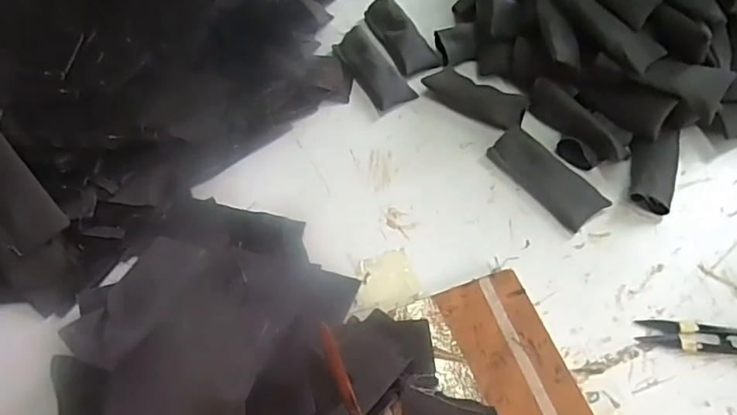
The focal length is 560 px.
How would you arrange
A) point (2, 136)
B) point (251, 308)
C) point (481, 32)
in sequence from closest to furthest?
point (251, 308), point (2, 136), point (481, 32)

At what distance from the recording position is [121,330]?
383 millimetres

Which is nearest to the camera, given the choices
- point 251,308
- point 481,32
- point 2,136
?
point 251,308

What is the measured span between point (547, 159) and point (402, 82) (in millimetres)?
164

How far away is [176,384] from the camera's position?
355mm

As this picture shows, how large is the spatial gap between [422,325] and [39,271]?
31.0 centimetres

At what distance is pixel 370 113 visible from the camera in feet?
1.803

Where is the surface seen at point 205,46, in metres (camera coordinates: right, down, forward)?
(-0.145, -0.142, 0.498)

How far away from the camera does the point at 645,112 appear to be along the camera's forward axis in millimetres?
486

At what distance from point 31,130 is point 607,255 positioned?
47.8cm

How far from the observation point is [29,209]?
450mm

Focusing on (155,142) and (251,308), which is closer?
(251,308)

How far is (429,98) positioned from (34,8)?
14.56 inches

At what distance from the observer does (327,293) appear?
0.422 meters

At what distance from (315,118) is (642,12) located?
29.9 cm

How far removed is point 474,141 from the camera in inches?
20.53

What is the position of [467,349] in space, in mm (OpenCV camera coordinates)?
(73, 105, 413)

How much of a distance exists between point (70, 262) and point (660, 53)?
521mm

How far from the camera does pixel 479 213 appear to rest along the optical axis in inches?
19.08

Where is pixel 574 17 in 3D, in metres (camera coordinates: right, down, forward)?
(0.179, -0.165, 0.487)

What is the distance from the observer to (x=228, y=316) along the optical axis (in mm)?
394

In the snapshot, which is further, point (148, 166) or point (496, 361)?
point (148, 166)

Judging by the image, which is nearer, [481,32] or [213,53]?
[213,53]
